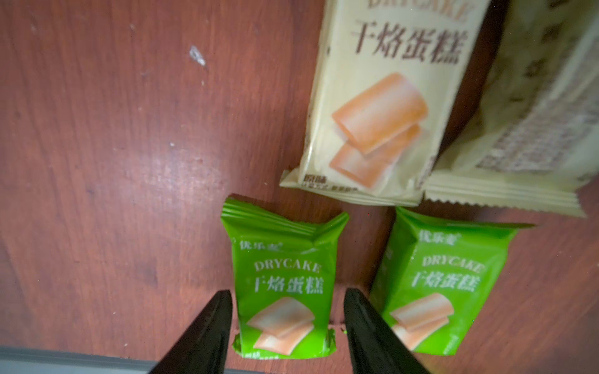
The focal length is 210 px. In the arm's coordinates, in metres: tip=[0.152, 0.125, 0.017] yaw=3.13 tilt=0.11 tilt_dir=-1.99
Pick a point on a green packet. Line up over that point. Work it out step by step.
Green packet: pixel (282, 284)
Going straight down, the gripper lands at: (293, 304)
Error right in the image ≈ -0.004 m
Error up in the image ≈ 0.016 m
Image right, in the arm's axes = (cos(yaw), sin(yaw)) = (cos(3.13), sin(3.13)) = (-1.000, 0.012)
Image up, in the arm's axes = (-sin(yaw), cos(yaw)) = (-0.012, -1.000)
Move = error right × image right + error up × image up = -0.004 × (-1.000, 0.012) + 0.016 × (-0.012, -1.000) = (0.004, -0.016) m
Target = tip + move = (0.152, 0.125) + (0.004, -0.016) = (0.156, 0.109) m
Length of the move = √(0.004² + (-0.016)²) = 0.016 m
Already lined up (within 0.02 m)? 0.016 < 0.02, so yes
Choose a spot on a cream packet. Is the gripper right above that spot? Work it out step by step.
Cream packet: pixel (382, 106)
Going straight down, the gripper lands at: (293, 304)
Error right in the image ≈ 0.025 m
Error up in the image ≈ 0.080 m
Image right, in the arm's axes = (cos(yaw), sin(yaw)) = (cos(3.13), sin(3.13)) = (-1.000, 0.012)
Image up, in the arm's axes = (-sin(yaw), cos(yaw)) = (-0.012, -1.000)
Move = error right × image right + error up × image up = 0.025 × (-1.000, 0.012) + 0.080 × (-0.012, -1.000) = (-0.026, -0.080) m
Target = tip + move = (0.152, 0.125) + (-0.026, -0.080) = (0.126, 0.045) m
Length of the move = √((-0.026)² + (-0.080)²) = 0.084 m
Lined up (within 0.02 m)? 0.084 ≥ 0.02, so no
